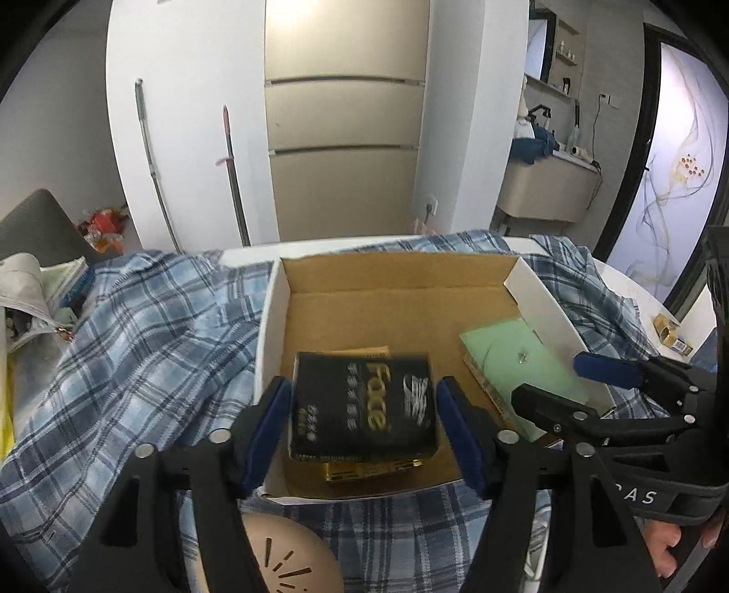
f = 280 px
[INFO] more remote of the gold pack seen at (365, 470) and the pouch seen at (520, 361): the pouch
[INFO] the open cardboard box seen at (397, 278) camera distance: 26 centimetres
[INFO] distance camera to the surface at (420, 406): 11 centimetres
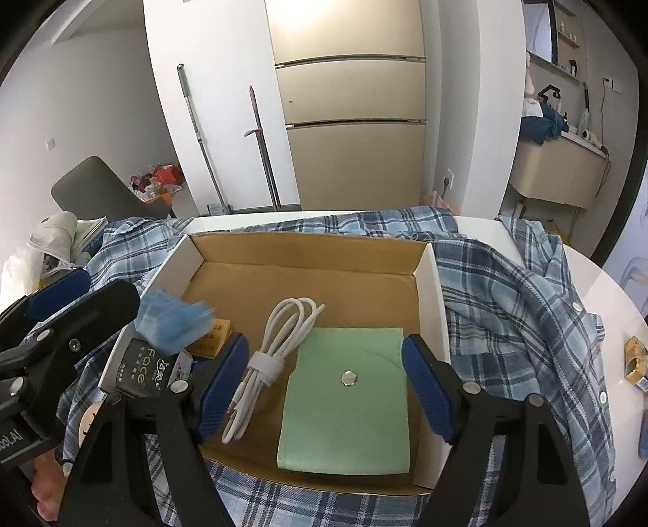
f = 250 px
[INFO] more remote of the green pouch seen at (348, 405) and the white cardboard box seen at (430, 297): the white cardboard box
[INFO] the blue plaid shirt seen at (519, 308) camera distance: 16 centimetres
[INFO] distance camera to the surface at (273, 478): 9 centimetres
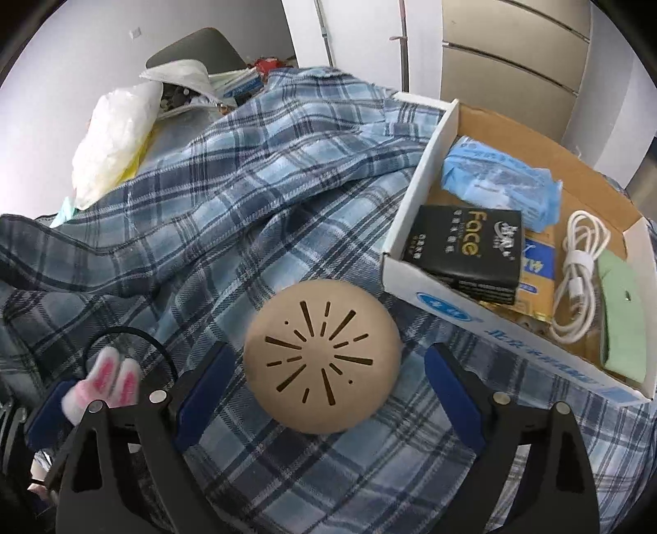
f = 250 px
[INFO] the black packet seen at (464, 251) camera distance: 11 centimetres
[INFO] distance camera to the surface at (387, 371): 11 centimetres
